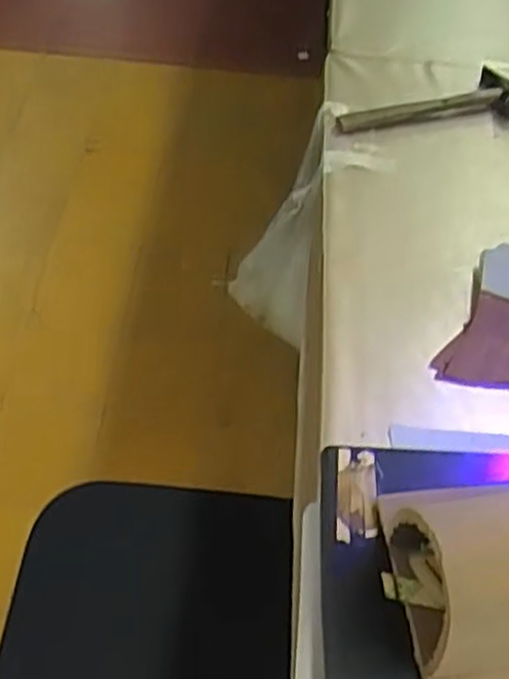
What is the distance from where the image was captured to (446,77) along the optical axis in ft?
3.39

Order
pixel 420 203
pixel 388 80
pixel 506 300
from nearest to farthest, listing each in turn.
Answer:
pixel 506 300, pixel 420 203, pixel 388 80

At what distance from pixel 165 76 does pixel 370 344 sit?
176.7 centimetres

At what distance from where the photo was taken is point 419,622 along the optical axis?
21.03 inches

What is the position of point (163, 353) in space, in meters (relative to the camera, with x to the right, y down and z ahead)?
(-0.189, 0.031, 1.633)

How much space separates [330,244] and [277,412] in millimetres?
658

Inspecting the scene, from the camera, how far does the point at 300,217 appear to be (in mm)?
933

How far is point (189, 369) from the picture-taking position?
1.58m

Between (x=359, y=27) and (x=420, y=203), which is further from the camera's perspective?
(x=359, y=27)

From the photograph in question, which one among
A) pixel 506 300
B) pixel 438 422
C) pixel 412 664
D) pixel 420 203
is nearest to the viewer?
pixel 412 664

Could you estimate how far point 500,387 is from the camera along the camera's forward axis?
27.80 inches

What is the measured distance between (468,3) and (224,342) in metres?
0.76

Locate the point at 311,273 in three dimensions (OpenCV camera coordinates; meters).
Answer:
(0.060, -0.068, 0.801)

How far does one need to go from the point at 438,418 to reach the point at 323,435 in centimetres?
11.1

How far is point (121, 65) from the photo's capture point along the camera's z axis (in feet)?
7.31

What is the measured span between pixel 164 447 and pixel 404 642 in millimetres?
1000

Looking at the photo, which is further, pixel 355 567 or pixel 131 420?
pixel 131 420

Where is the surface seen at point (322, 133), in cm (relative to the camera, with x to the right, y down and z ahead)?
(8.2, -24.8, 93.9)

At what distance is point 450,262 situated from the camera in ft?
2.64

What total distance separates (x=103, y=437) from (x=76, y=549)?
0.74 metres

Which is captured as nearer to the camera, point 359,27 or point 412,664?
point 412,664

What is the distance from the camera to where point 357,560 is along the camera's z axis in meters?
0.57

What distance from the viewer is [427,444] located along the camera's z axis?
655 mm
